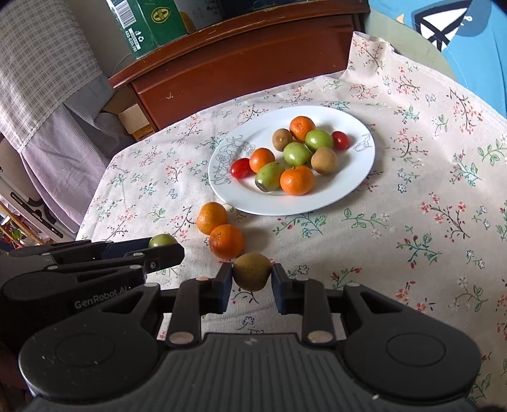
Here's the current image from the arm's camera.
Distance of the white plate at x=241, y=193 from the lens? 25.5 centimetres
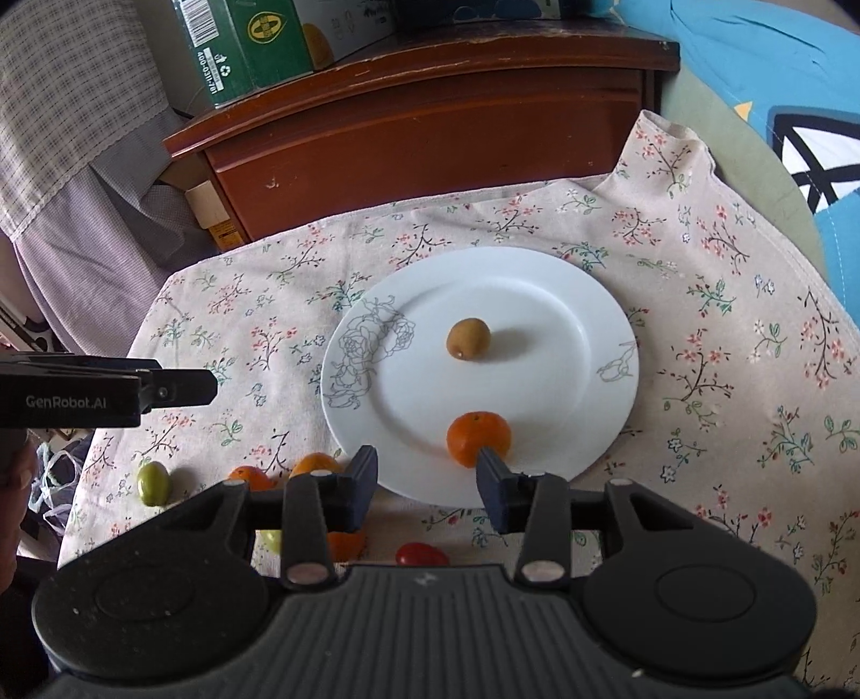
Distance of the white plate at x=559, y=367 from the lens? 24.2 centimetres
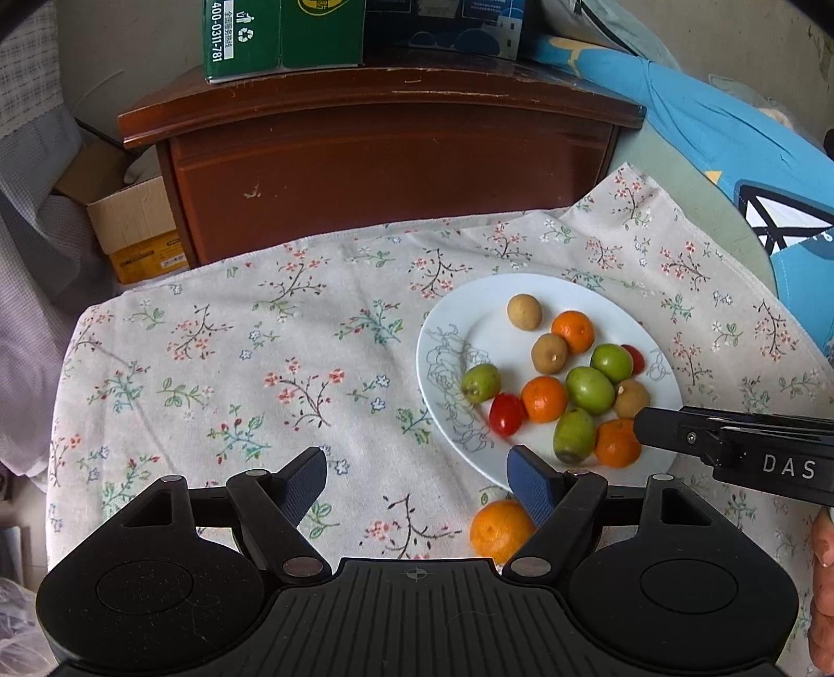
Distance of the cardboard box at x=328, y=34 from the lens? 19.2 centimetres
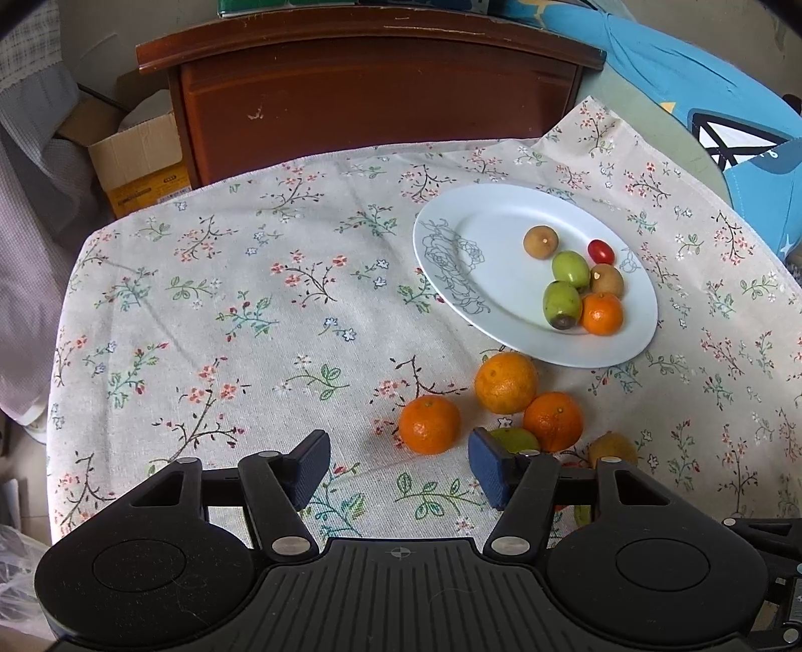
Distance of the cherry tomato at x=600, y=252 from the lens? 27.7 centimetres
